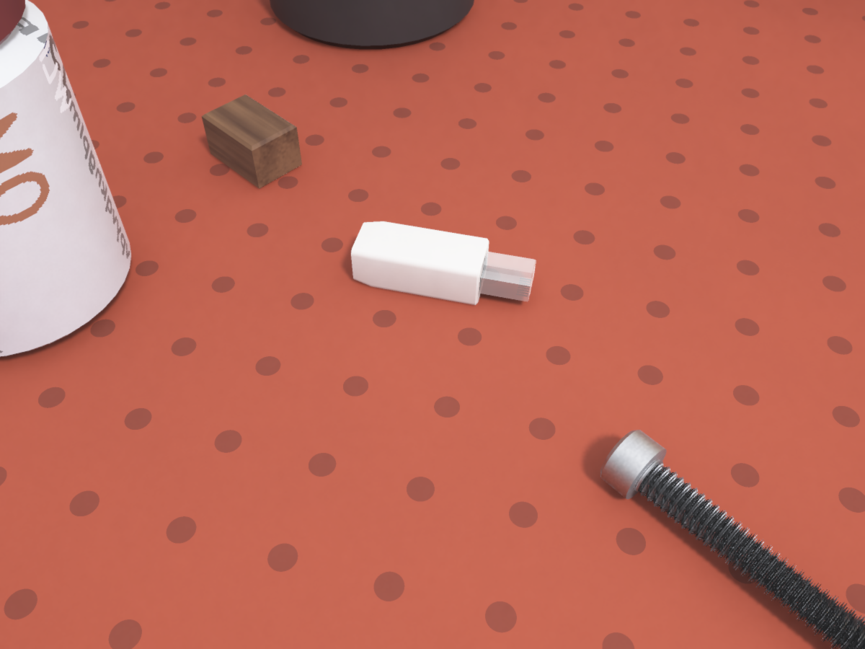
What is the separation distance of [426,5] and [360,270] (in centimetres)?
14.7

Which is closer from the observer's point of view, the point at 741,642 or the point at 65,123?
the point at 741,642

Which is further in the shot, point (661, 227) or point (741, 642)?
point (661, 227)

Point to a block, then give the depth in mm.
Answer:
(252, 140), 266 mm

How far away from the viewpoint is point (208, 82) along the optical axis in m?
0.322

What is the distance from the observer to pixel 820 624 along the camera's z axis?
0.167 meters

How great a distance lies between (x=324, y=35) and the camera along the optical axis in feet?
1.100

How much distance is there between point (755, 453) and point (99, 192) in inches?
7.49

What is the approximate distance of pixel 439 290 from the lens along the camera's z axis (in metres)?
0.238

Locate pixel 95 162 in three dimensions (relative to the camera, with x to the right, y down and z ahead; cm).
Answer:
(-9.3, -4.5, 21.9)

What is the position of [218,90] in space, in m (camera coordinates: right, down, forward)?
(-0.086, -0.094, 0.318)

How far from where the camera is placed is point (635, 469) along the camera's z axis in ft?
0.614

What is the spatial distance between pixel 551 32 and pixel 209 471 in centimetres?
25.0

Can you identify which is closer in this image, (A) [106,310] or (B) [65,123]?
(B) [65,123]

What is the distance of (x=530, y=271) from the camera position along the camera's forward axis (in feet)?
0.763

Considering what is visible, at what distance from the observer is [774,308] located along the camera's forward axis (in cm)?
24.1

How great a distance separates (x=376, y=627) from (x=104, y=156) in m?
0.202

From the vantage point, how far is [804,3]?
37.1cm
